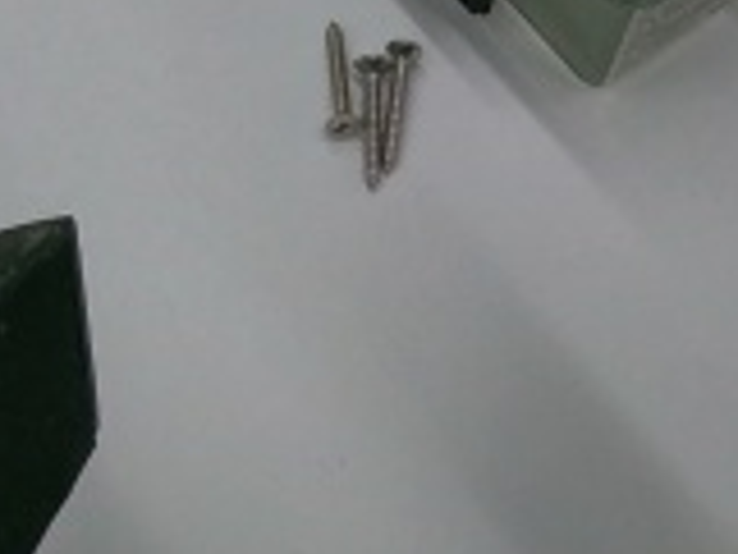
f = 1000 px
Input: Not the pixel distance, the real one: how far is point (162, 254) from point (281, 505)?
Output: ~4.7 centimeters.
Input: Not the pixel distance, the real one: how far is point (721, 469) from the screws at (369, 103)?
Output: ~8.6 centimeters.
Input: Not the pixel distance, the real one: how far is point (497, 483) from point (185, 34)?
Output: ~9.9 centimeters.
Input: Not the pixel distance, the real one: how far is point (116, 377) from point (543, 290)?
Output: ~7.1 centimeters.
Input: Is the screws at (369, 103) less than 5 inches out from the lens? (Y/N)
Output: N.
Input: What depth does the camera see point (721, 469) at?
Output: ~15.8 centimeters.
